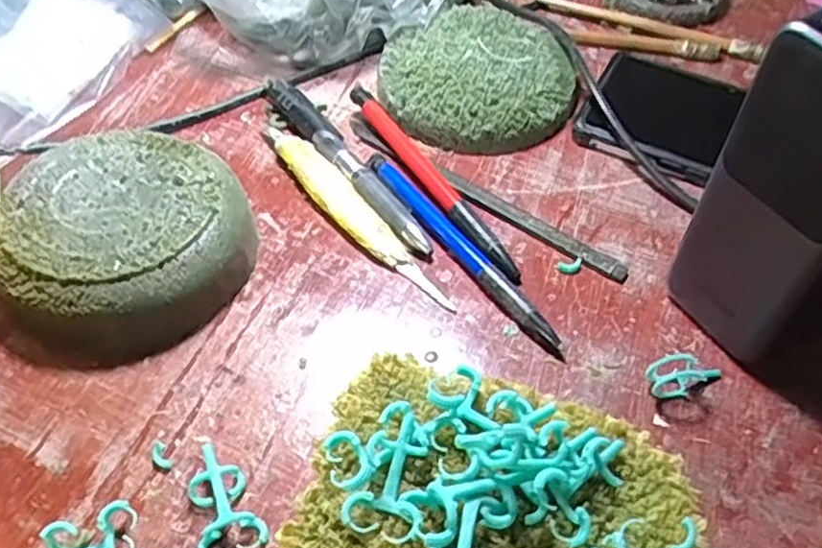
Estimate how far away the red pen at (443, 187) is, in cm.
35.0
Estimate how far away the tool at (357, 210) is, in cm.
33.7
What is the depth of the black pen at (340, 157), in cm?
35.4
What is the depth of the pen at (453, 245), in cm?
32.8
